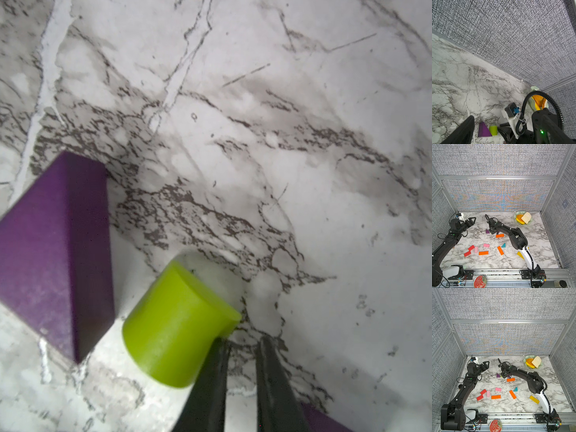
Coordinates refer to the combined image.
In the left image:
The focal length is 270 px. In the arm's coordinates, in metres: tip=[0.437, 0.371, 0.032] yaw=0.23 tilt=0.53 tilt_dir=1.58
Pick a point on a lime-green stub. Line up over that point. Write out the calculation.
Lime-green stub: at (177, 328)
Spot straight below the gripper: (242, 342)
Gap right in the picture ≈ -0.025 m
Gap up in the picture ≈ 0.013 m
Picture right, in the arm's axes = (cos(yaw), sin(yaw)) = (cos(0.23), sin(0.23)) = (0.974, 0.228)
Picture up, in the arm's axes = (-sin(yaw), cos(yaw)) = (-0.228, 0.974)
Move = gap right × picture right + gap up × picture up = -0.025 × (0.974, 0.228) + 0.013 × (-0.228, 0.974) = (-0.027, 0.007) m
Goal = tip + move = (0.437, 0.371) + (-0.027, 0.007) = (0.410, 0.378) m
Length of the move = √((-0.027)² + 0.007²) = 0.028 m
Lined up already (within 0.02 m)? 0.028 ≥ 0.02, so no
